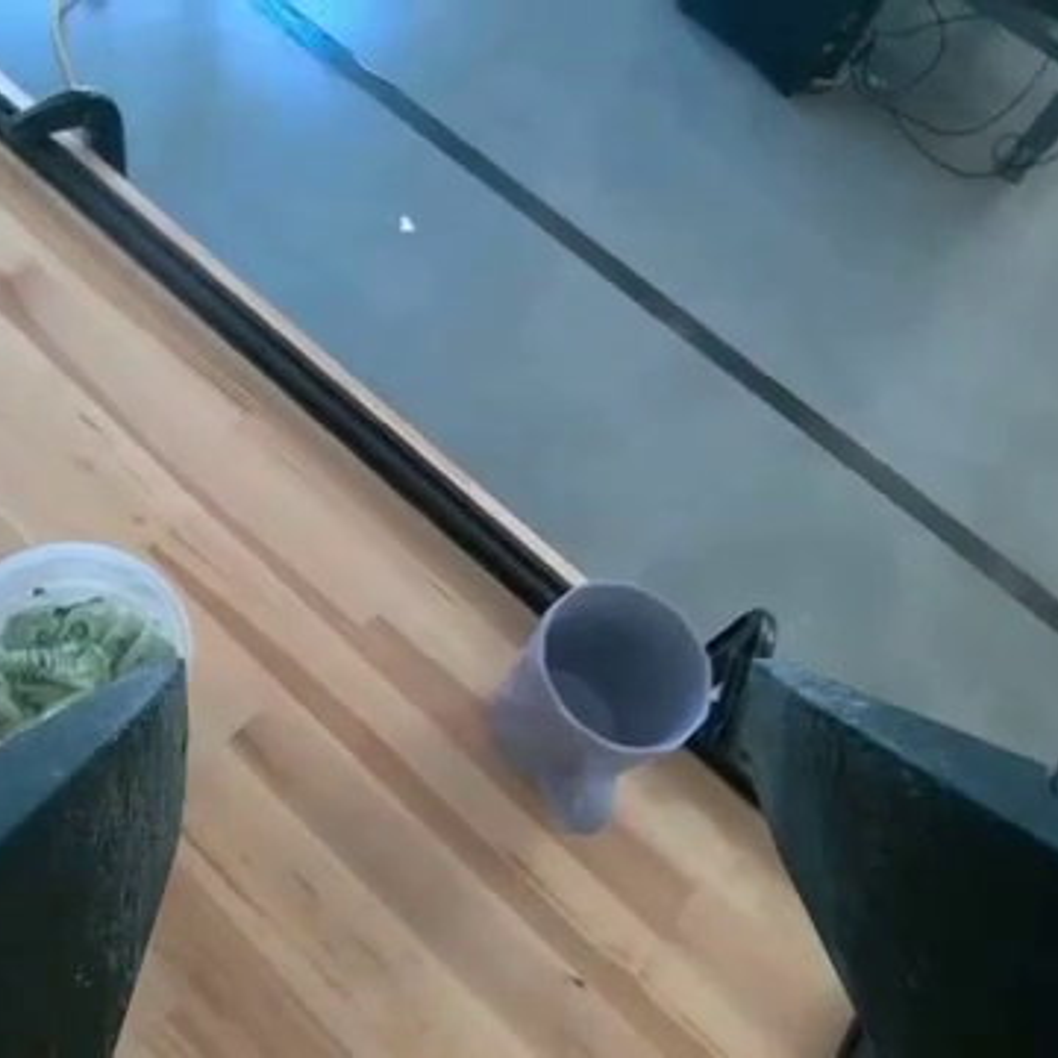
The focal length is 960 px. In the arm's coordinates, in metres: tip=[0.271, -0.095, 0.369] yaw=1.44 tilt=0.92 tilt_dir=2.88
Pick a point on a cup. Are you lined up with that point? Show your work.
Cup: at (606, 674)
Going straight down, the gripper lands at: (268, 1008)
Offset right in the picture ~ 0.166 m
Offset up in the picture ~ 0.159 m
Picture right, in the arm's axes = (cos(yaw), sin(yaw)) = (cos(1.44), sin(1.44)) = (0.130, 0.991)
Picture up, in the arm's axes = (-sin(yaw), cos(yaw)) = (-0.991, 0.130)
Move = offset right * picture right + offset up * picture up = 0.166 * (0.130, 0.991) + 0.159 * (-0.991, 0.130) = (-0.136, 0.185) m
New position = tip + move = (0.271, -0.095) + (-0.136, 0.185) = (0.135, 0.090) m
Length of the move = sqrt((-0.136)**2 + 0.185**2) = 0.230 m
Lined up (within 0.02 m)? 0.230 >= 0.02, so no
